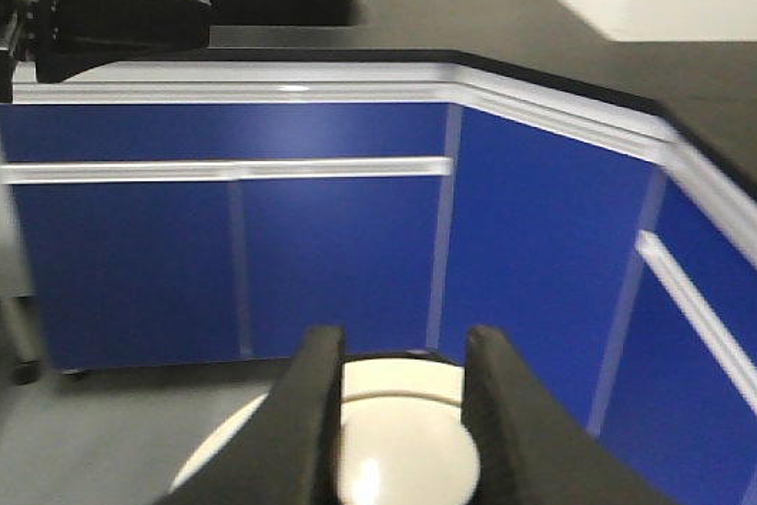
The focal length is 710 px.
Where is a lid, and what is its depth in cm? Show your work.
Position in the image: (401, 465)
Opposite edges: (338, 464), (478, 464)
Apparent span = 478 - 338 = 140 px
True span ~ 1.8 cm
Distance from the camera = focal length * true span / apparent span = 710 * 1.8 / 140 = 9.1 cm
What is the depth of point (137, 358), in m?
1.509
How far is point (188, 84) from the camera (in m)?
1.172
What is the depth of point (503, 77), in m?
1.156
